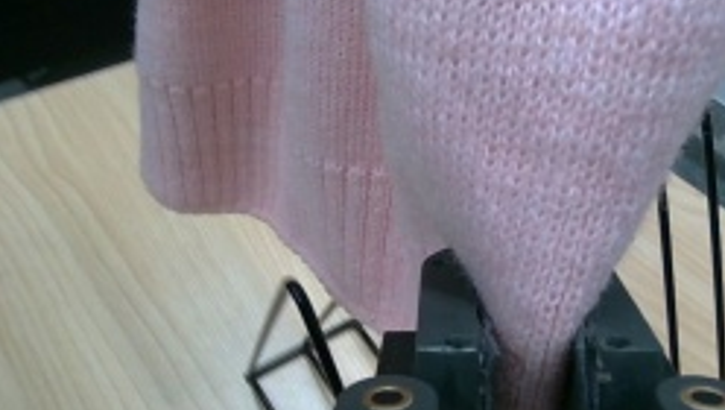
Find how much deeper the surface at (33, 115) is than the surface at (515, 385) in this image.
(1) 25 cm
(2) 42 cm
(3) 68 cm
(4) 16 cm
(2)
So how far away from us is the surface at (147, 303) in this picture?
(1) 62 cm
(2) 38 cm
(2)
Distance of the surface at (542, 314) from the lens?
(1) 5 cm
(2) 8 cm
(2)
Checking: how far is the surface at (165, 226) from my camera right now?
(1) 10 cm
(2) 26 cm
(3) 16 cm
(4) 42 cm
(4)
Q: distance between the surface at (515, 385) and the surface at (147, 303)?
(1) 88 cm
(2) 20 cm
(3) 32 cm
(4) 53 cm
(3)
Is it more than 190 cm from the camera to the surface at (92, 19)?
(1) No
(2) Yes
(1)
